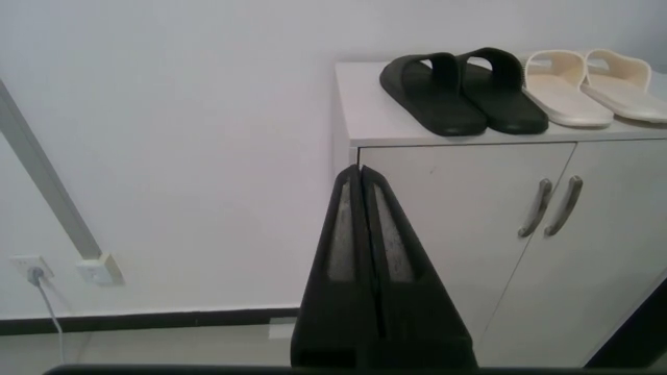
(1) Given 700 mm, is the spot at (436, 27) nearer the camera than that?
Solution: yep
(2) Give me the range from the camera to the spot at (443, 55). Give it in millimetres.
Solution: 406 mm
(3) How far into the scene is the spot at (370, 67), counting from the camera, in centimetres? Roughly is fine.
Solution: 52 cm
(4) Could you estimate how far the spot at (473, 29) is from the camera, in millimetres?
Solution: 545 mm
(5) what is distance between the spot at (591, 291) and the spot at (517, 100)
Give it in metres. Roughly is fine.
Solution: 0.37 m
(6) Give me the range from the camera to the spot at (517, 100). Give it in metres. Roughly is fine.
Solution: 0.38 m
